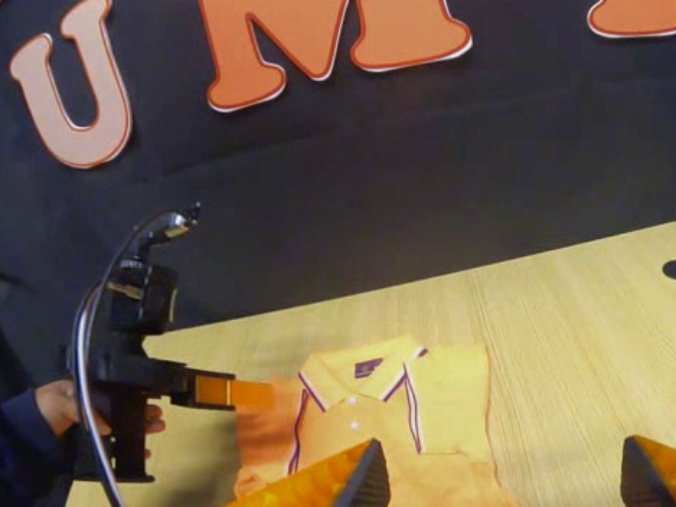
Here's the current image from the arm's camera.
Operator: At what distance from the camera does the point at (235, 43) appear? In centimetres, please. Reply in plain English.
Robot: Relative to the camera, the point at (235, 43) sits at a depth of 52.2 centimeters.
Operator: At what distance from the camera does the point at (288, 212) appear? In centimetres, please. Reply in plain English.
Robot: Relative to the camera, the point at (288, 212) sits at a depth of 66.9 centimeters.
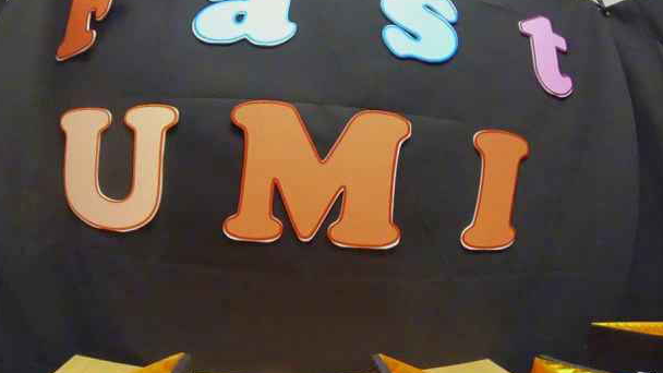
Operator: At what distance from the camera does the point at (219, 310) appear? In centimetres, please. Reply in plain English.
Robot: Relative to the camera, the point at (219, 310) sits at a depth of 69.7 centimeters.
Operator: At what distance from the camera does the point at (121, 113) appear? In centimetres, please. Reply in plain English.
Robot: Relative to the camera, the point at (121, 113) sits at a depth of 68.2 centimeters.
